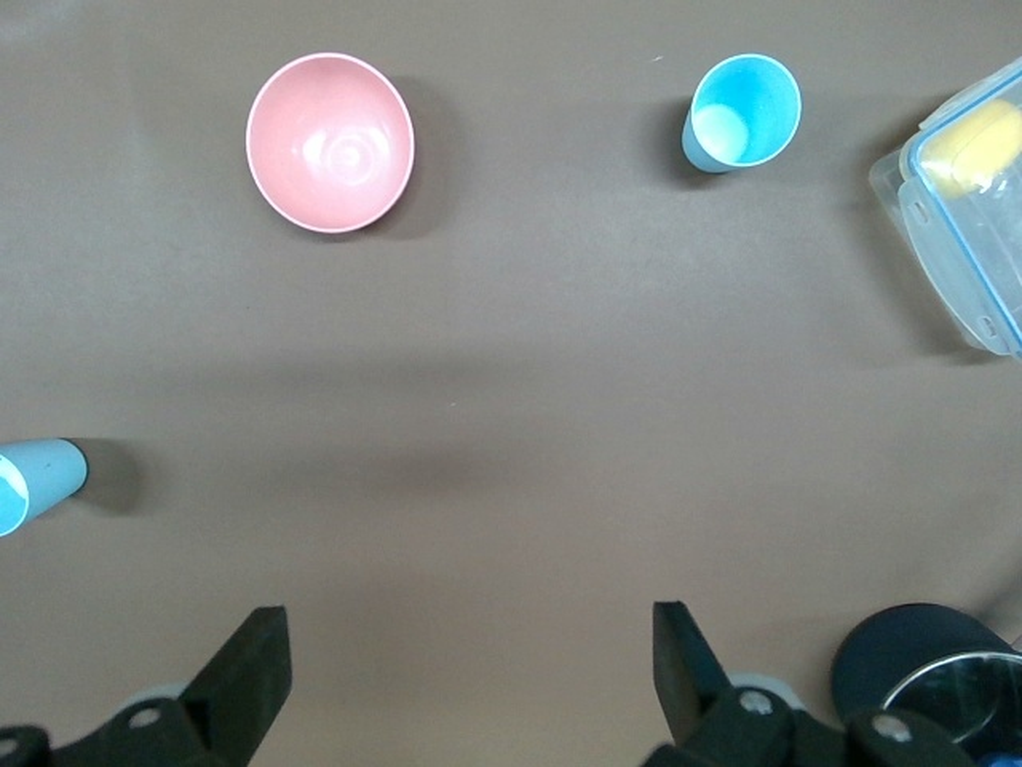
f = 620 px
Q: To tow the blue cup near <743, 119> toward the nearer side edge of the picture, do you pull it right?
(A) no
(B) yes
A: B
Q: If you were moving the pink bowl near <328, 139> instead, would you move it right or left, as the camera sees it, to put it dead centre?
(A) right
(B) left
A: A
